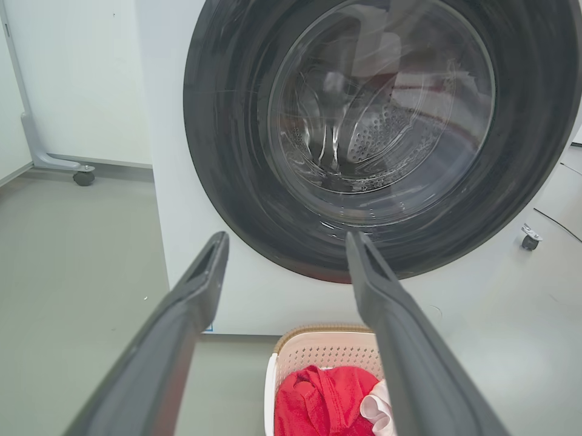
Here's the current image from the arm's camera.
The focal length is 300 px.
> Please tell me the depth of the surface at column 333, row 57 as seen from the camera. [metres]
approx. 0.373 metres
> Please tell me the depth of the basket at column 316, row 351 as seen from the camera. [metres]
approx. 0.520 metres
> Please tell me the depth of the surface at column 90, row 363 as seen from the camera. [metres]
approx. 0.539 metres
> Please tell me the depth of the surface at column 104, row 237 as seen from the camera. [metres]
approx. 0.867 metres
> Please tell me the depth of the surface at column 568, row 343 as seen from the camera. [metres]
approx. 0.763 metres
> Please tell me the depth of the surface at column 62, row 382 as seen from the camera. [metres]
approx. 0.500 metres
